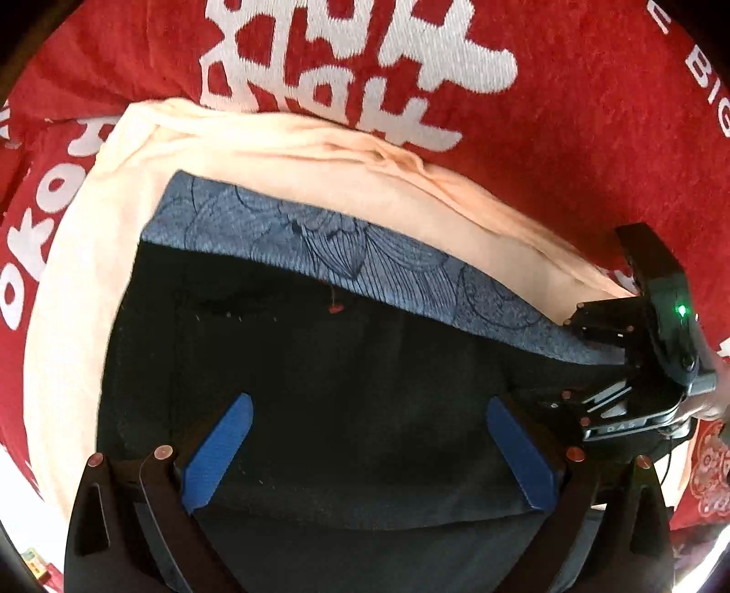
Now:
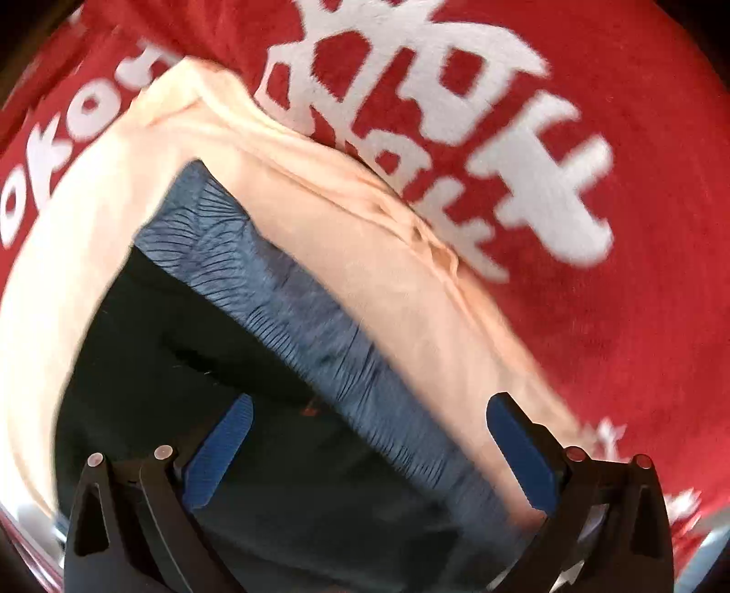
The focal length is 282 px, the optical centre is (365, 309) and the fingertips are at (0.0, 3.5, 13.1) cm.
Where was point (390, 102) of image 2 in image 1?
[304, 48]
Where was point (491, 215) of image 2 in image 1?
[417, 89]
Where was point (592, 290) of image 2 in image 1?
[528, 104]
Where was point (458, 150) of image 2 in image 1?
[367, 54]
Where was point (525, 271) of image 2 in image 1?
[470, 119]
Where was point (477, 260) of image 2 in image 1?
[430, 138]
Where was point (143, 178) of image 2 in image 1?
[128, 203]
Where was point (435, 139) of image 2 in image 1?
[347, 56]
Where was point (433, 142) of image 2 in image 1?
[347, 58]
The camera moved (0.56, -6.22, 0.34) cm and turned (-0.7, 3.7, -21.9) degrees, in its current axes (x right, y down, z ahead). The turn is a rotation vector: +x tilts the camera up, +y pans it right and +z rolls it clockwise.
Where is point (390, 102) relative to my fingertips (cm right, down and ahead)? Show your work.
Same point in image 1: (304, 48)
Lens distortion: too large to triangulate
Depth ~ 11.1 cm
Right of the camera ~ 1.2 cm
Down from the camera ~ -10.2 cm
Offset = (right, down, depth) - fingertips = (1.2, -10.2, 11.1) - (0.0, 3.5, 13.1) = (1.2, -13.7, -2.0) cm
Would the fingertips close on that exact spot? no
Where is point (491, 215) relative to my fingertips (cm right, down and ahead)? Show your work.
Same point in image 1: (417, 89)
Lens distortion: too large to triangulate
Depth ~ 13.1 cm
Right of the camera ~ 6.6 cm
Down from the camera ~ -4.9 cm
Offset = (right, down, depth) - fingertips = (6.6, -4.9, 13.1) - (0.0, 3.5, 13.1) = (6.6, -8.4, 0.0) cm
Would the fingertips close on that exact spot? no
